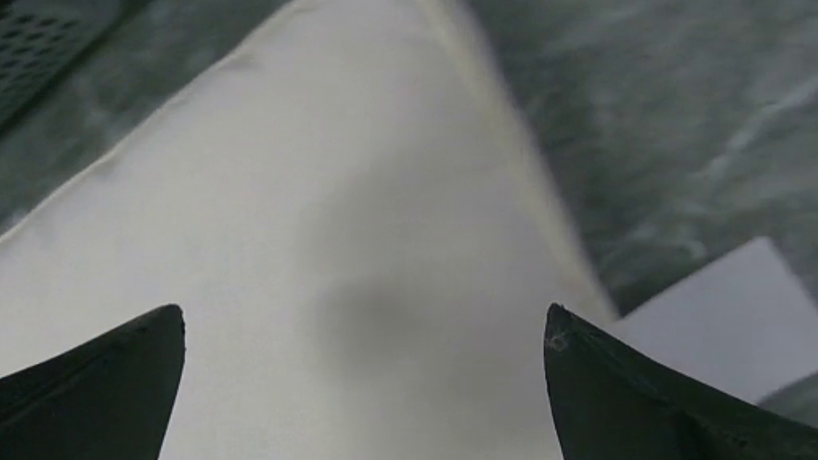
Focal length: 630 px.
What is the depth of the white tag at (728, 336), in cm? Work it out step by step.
True size ≈ 5.1 cm
Opposite edges: (692, 273), (764, 398)
Size in the image = √((764 - 692)² + (398 - 273)²) = 144 px
Depth = focal length · true size / size in the image = 630 · 5.1 / 144 = 22.3 cm
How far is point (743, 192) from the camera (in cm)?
23.0
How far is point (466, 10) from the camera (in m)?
0.271
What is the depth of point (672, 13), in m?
0.239
